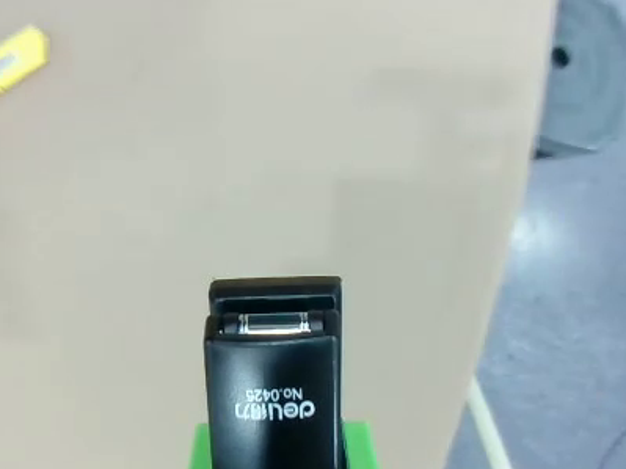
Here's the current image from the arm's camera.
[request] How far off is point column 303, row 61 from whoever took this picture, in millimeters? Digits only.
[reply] 307
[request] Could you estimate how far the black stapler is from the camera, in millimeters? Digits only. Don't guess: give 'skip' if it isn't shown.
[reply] 117
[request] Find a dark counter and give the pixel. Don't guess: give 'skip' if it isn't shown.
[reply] skip
